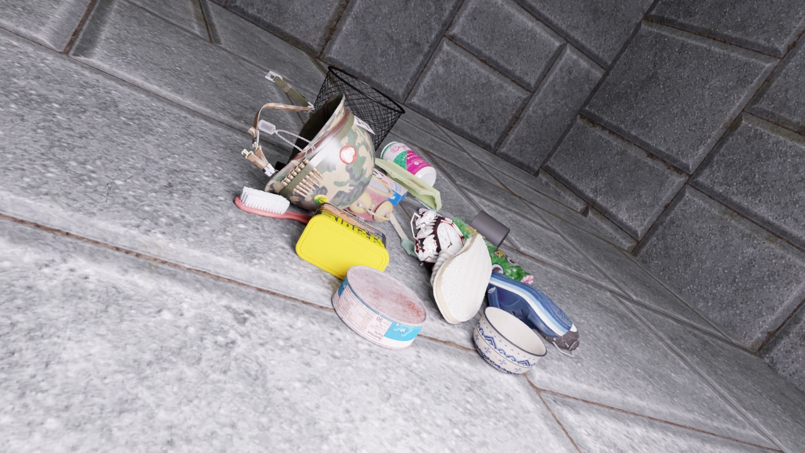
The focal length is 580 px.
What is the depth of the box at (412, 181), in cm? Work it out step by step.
Edge pixels: (376, 158), (441, 206)
Physical size ≈ 20.7 cm
Apparent size = √((441 − 376)² + (206 − 158)²) = 81 px
Distance = focal length × physical size ÷ apparent size = 580 × 20.7 ÷ 81 = 148.2 cm
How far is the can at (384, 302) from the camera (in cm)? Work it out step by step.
Edge pixels: (339, 285), (419, 332)
Physical size ≈ 12.7 cm
Apparent size = √((419 − 339)² + (332 − 285)²) = 93 px
Distance = focal length × physical size ÷ apparent size = 580 × 12.7 ÷ 93 = 79.2 cm
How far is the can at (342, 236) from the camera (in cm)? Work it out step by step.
Edge pixels: (306, 225), (385, 268)
Physical size ≈ 13.9 cm
Apparent size = √((385 − 306)² + (268 − 225)²) = 90 px
Distance = focal length × physical size ÷ apparent size = 580 × 13.9 ÷ 90 = 89.6 cm
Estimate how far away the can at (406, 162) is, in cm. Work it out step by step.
Edge pixels: (383, 147), (436, 176)
Physical size ≈ 16.8 cm
Apparent size = √((436 − 383)² + (176 − 147)²) = 60 px
Distance = focal length × physical size ÷ apparent size = 580 × 16.8 ÷ 60 = 162.4 cm
